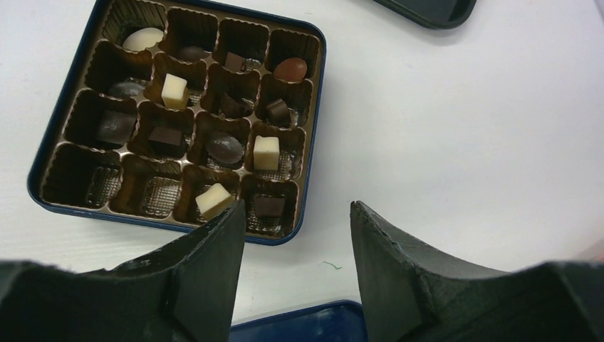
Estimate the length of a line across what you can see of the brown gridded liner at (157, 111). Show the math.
Physical span ≈ 17.7 cm
Edge pixels: (71, 97), (311, 136)
Span in pixels = √((311 − 71)² + (136 − 97)²) = 243 px
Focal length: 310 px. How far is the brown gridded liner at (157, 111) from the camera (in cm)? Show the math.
Distance from the camera = focal length × physical span ÷ span in pixels = 310 × 17.7 ÷ 243 = 22.6 cm
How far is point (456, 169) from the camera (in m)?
0.306
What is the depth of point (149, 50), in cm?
24.1
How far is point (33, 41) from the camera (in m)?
0.281
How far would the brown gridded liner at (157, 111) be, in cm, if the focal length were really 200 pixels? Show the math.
Distance from the camera = focal length × physical span ÷ span in pixels = 200 × 17.7 ÷ 243 = 14.6 cm
